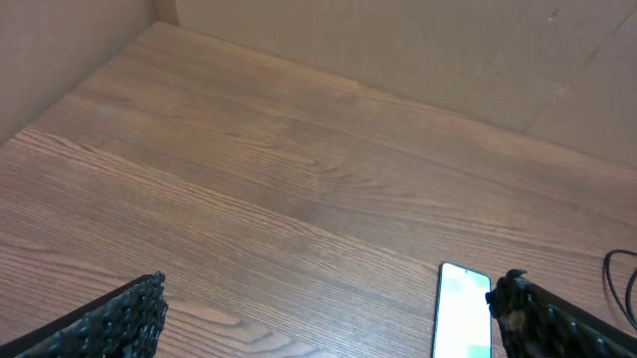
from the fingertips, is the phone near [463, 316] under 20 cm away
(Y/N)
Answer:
N
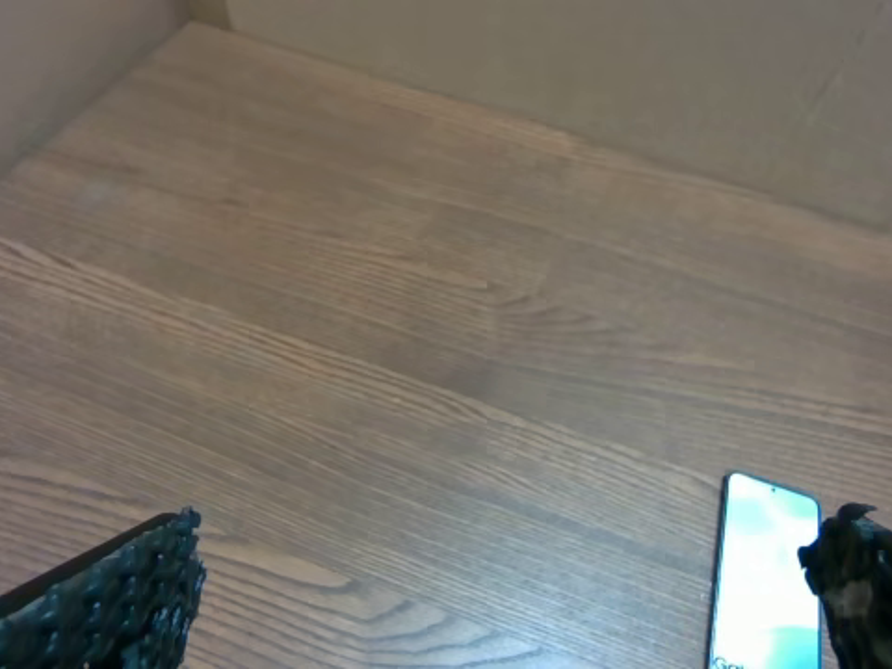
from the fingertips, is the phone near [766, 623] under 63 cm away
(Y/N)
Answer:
Y
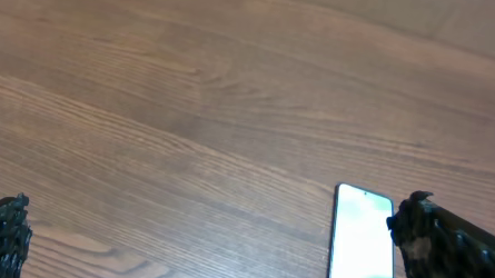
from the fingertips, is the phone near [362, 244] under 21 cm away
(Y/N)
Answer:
N
